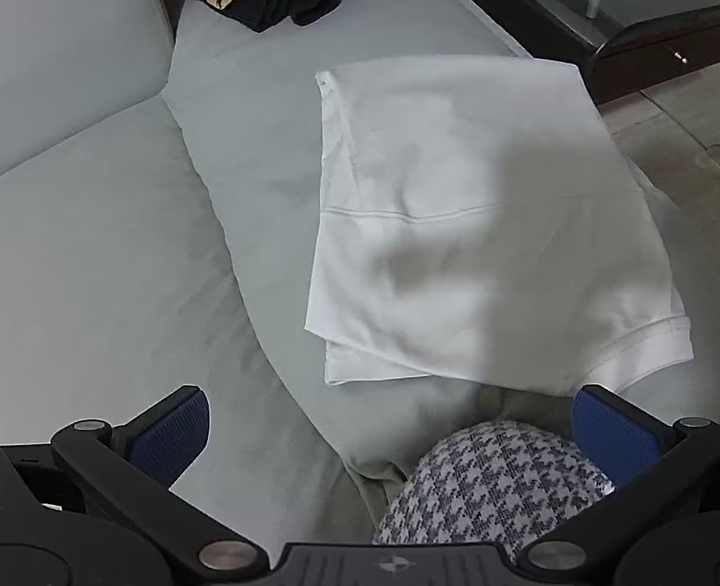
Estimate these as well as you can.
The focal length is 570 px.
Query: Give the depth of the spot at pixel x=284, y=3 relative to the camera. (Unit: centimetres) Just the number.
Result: 50.4
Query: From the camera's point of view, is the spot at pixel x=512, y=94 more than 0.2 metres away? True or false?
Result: True
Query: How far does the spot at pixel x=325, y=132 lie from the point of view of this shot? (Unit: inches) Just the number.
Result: 17.2
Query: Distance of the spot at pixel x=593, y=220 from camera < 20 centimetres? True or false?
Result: False
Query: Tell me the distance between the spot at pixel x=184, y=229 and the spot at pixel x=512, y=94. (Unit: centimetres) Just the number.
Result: 30.1
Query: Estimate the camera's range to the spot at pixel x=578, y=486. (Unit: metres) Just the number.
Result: 0.282
